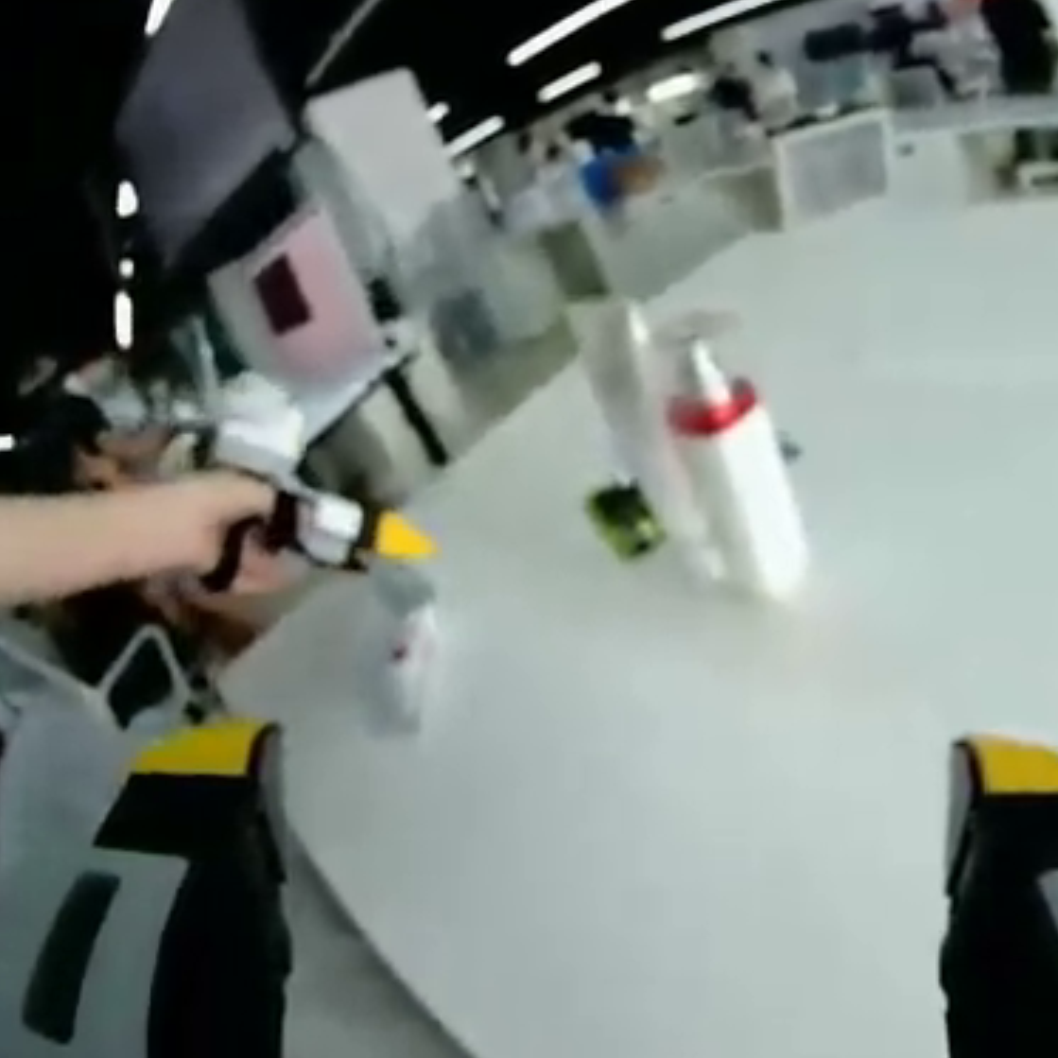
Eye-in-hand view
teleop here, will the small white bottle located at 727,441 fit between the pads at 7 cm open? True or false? True.
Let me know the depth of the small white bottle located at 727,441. The small white bottle located at 727,441 sits 28.4 cm from the camera.
